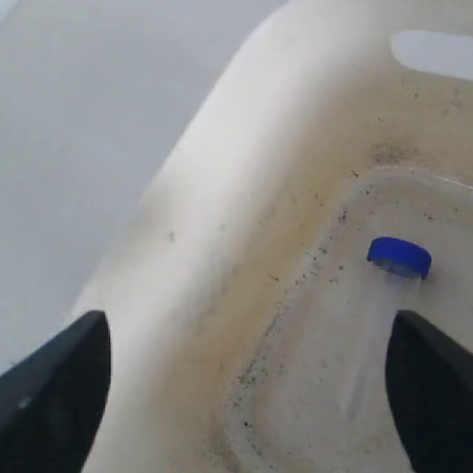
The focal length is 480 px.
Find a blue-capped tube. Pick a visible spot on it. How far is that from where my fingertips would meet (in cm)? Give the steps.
Where the fingertips would meet: at (251, 344), depth ≈ 12.0 cm
Blue-capped tube: at (400, 256), depth ≈ 28.9 cm
Forward = object depth - fingertip depth = 28.9 - 12.0 = 16.9 cm
Right of the fingertips ≈ 8.8 cm
Down from the fingertips ≈ -0.8 cm
Total distance = √(forward² + right² + down²) = √(16.9² + 8.8² + (-0.8)²) = 19.1 cm
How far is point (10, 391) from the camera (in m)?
0.08
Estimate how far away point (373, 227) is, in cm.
31.3
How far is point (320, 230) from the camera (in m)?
0.32
